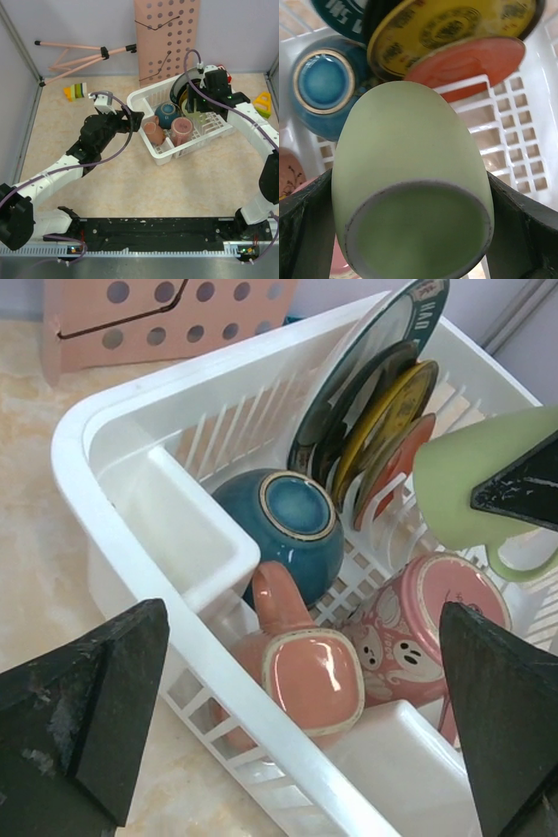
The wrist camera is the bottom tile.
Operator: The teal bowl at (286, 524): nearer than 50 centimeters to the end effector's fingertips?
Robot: yes
